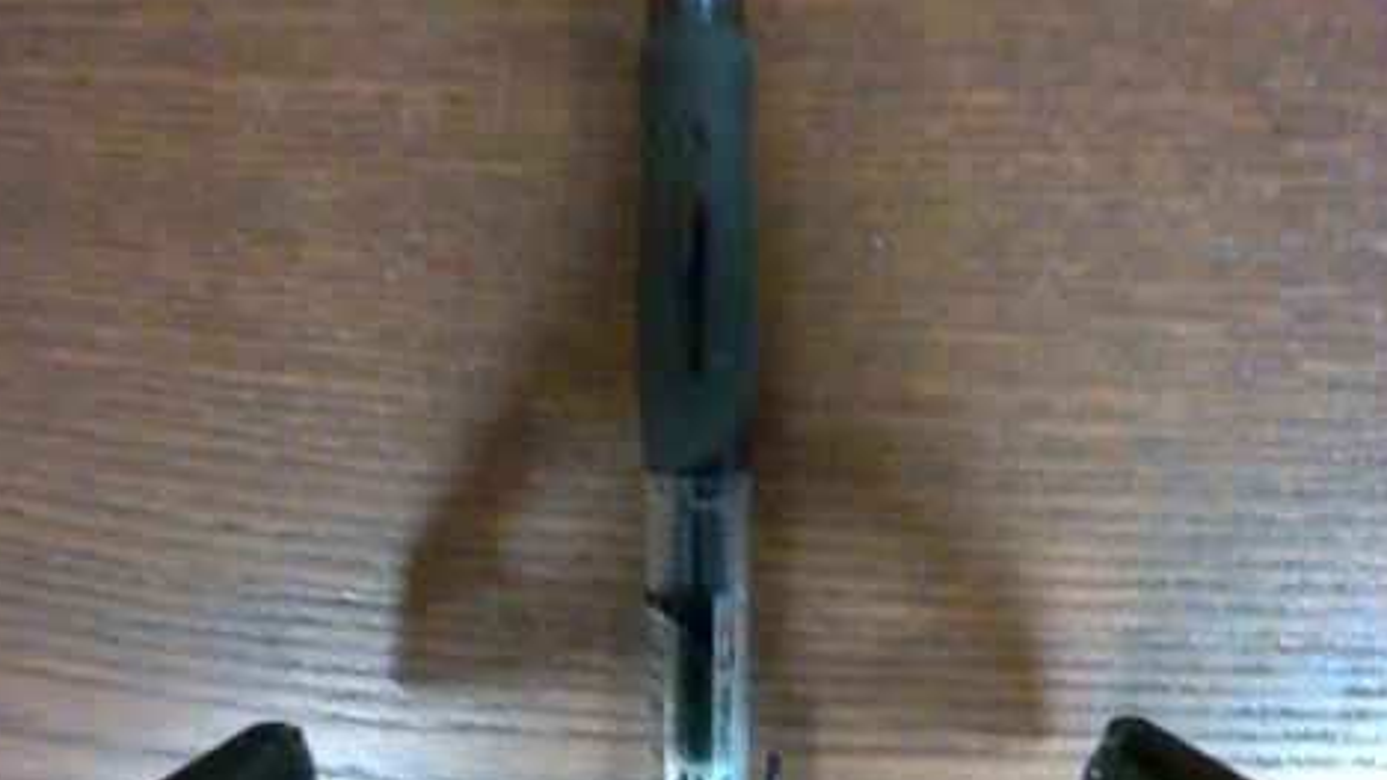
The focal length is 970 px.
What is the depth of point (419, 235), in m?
0.104
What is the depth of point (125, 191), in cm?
10.6
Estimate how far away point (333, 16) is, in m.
0.101
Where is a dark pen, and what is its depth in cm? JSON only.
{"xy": [694, 78], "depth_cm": 9.4}
